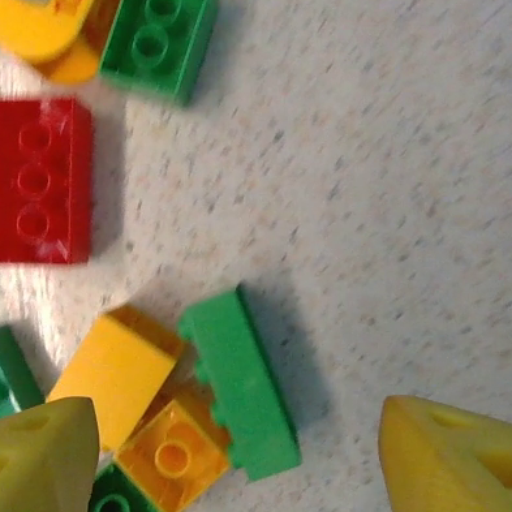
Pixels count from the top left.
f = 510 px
**From what you can see, is the green oblong brick near (x=241, y=379) too wide to fit between fingers opened to 0.044 m?**
no

**I'm trying to figure out the layout here. Is the green oblong brick near (x=241, y=379) on the left or the right of the yellow brick near (x=113, y=377) in the photo?**
right

**Identify the direction, left or right, in which the red oblong brick near (x=42, y=180) must move to be horizontally centred in the picture.**
right

